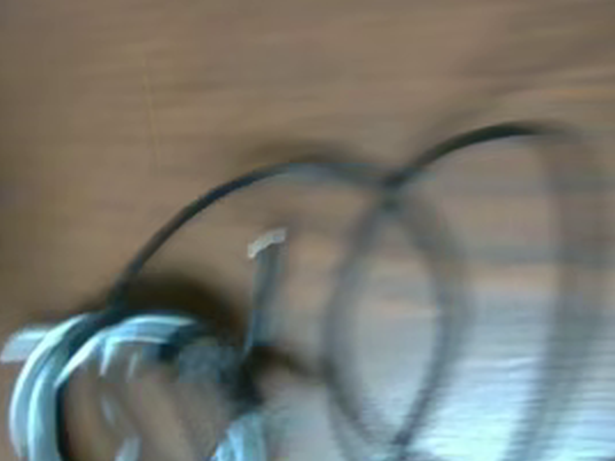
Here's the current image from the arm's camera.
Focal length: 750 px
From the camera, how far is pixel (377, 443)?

Around 29.8 centimeters

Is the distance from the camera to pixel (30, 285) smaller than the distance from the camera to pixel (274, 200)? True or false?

False

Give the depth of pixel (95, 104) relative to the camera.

Around 34.1 centimeters

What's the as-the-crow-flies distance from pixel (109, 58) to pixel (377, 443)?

Around 19.6 centimeters

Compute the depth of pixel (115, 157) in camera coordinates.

Around 34.0 centimeters

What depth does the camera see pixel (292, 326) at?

Around 31.0 centimeters

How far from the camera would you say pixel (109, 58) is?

Around 33.5 centimeters

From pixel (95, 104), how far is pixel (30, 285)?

Around 9.3 centimeters

